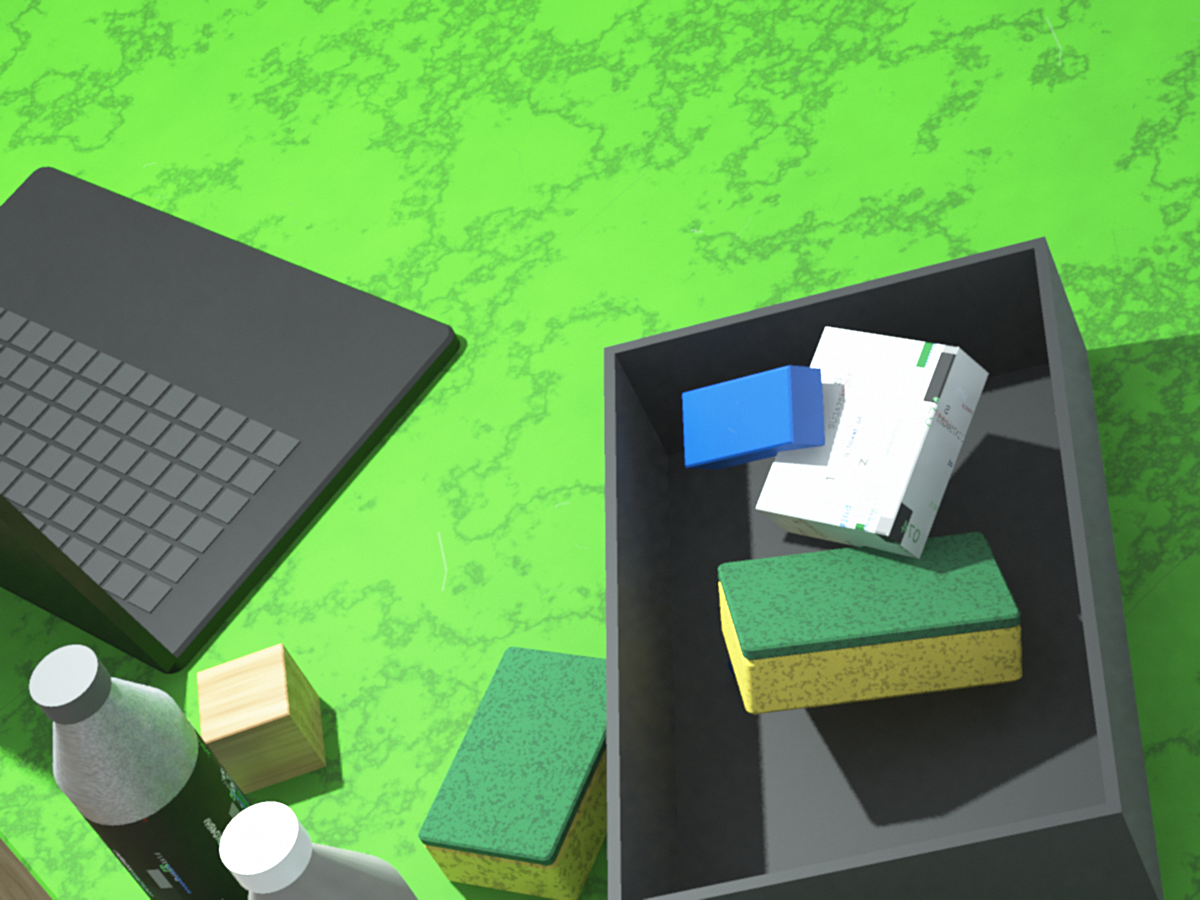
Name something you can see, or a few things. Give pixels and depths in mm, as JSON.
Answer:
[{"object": "block", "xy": [261, 718], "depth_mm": 1460}, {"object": "box", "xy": [877, 442], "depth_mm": 1386}]

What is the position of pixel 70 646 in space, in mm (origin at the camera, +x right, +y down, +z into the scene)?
(-213, 79, 1356)

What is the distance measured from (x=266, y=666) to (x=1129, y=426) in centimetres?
39.0

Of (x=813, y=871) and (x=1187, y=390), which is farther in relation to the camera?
(x=1187, y=390)

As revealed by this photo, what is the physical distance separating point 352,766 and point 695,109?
39.9 centimetres

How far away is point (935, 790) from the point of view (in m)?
1.359

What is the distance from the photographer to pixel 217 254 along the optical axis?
1717mm

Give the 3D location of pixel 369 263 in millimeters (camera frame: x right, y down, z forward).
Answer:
(-116, -94, 1690)

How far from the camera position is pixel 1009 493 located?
1446 millimetres

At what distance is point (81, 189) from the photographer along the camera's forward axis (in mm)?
1790

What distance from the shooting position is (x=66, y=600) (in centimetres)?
153.6

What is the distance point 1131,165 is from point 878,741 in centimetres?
32.7

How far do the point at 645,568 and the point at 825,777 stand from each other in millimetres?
126

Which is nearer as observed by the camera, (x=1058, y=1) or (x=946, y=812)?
(x=946, y=812)

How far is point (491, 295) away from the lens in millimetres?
1644

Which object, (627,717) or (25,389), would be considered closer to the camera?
(627,717)

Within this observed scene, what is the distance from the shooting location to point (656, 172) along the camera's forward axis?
1.659m

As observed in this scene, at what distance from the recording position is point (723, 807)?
1.391m
